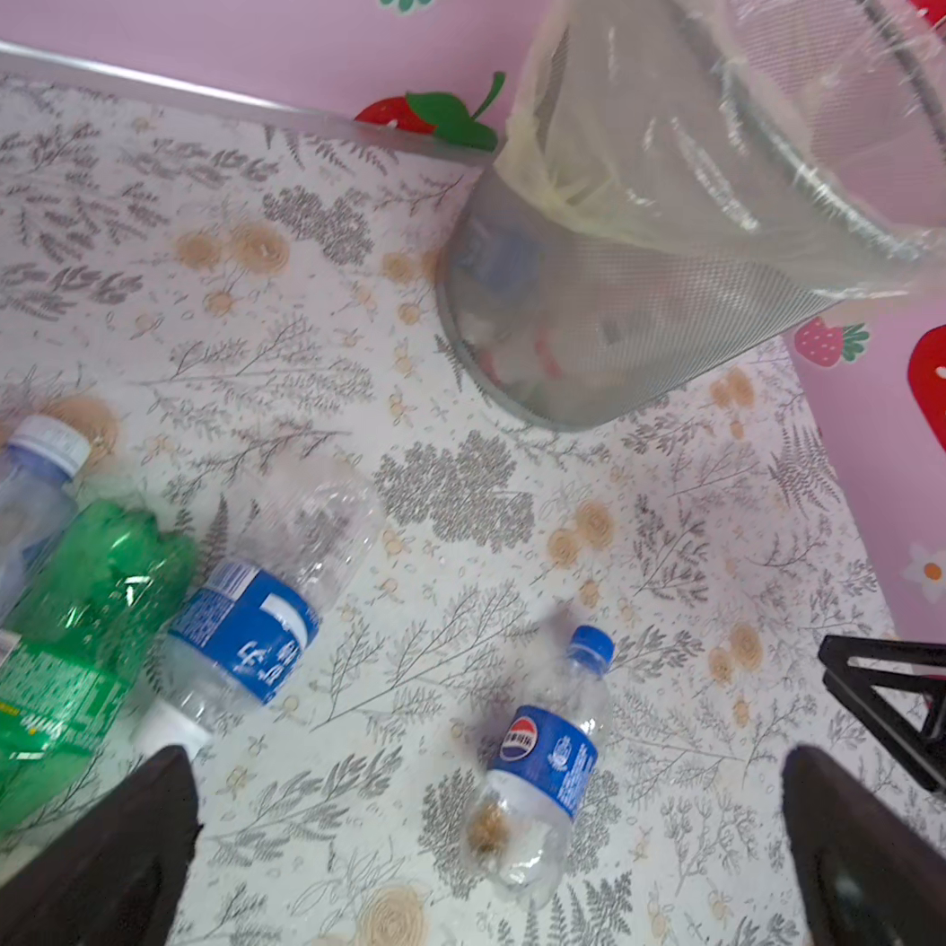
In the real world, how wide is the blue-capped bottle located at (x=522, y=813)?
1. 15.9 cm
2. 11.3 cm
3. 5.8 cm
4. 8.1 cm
3. 5.8 cm
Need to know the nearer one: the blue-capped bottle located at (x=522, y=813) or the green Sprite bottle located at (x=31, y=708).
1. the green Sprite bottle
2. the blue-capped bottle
1. the green Sprite bottle
